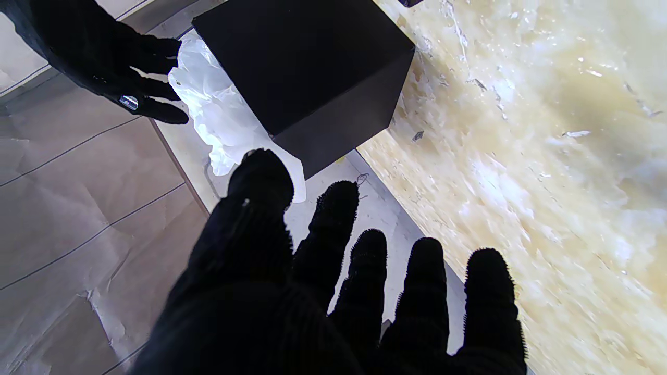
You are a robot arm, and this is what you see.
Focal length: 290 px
Which is at a greater distance from the camera, the box @ (x=307, y=68) or pixel (x=372, y=169)? Tell me briefly.
Answer: It would be pixel (x=372, y=169).
When you look at this picture and think about how far things are from the camera, which would you say is nearer, pixel (x=58, y=104) or pixel (x=426, y=177)? Tell me briefly.
Answer: Pixel (x=426, y=177) is closest.
The box @ (x=307, y=68) to pixel (x=424, y=136), how far? (in centimetres) Tell me briefly.
Answer: They're about 15.4 cm apart.
From where this photo was taken, how far away is pixel (x=588, y=105)? (in centimetres) Tell me briefly.
Answer: Around 15.3 cm.
Give me the depth of pixel (x=608, y=296). (in centimetres) Tell me briefly.
Answer: Roughly 22.1 cm.
Pixel (x=424, y=136) — depth? (in centimetres) Tell me briefly.
Answer: It's about 32.0 cm away.
What's the distance to pixel (x=580, y=316) from the camera position? (in centimetres) Tell me briefly.
Answer: Close to 26.6 cm.
